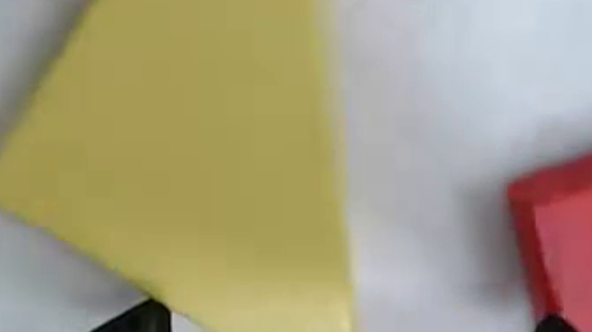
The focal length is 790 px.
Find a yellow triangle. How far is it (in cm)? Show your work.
Pixel: (199, 139)
Edge pixels: (1, 136), (333, 107)
Span in the image = √((333 − 1)² + (136 − 107)²) = 333 px
True span ≈ 4.5 cm
Depth = focal length × true span ÷ span in the image = 790 × 4.5 ÷ 333 = 10.7 cm
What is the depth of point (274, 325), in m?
0.118
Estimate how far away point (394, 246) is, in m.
0.117
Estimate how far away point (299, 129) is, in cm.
10.7
